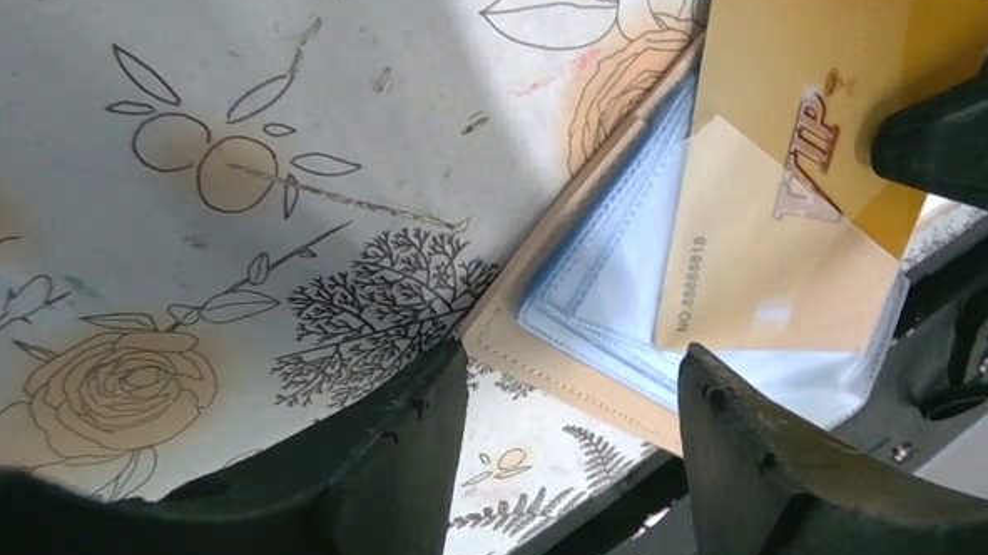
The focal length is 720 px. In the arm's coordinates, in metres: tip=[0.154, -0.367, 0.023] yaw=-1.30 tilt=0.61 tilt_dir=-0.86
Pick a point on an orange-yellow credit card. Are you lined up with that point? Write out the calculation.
Orange-yellow credit card: pixel (831, 47)
Going straight down, the gripper lands at: (546, 333)
Error right in the image ≈ 0.057 m
Error up in the image ≈ 0.056 m
Image right, in the arm's axes = (cos(yaw), sin(yaw)) = (cos(-1.30), sin(-1.30)) = (0.267, -0.964)
Image up, in the arm's axes = (-sin(yaw), cos(yaw)) = (0.964, 0.267)
Move = error right * image right + error up * image up = 0.057 * (0.267, -0.964) + 0.056 * (0.964, 0.267) = (0.069, -0.040) m
Goal = tip + move = (0.154, -0.367) + (0.069, -0.040) = (0.223, -0.407) m
Distance to move = sqrt(0.069^2 + (-0.040)^2) = 0.080 m
Lined up (within 0.02 m)? 0.080 >= 0.02, so no
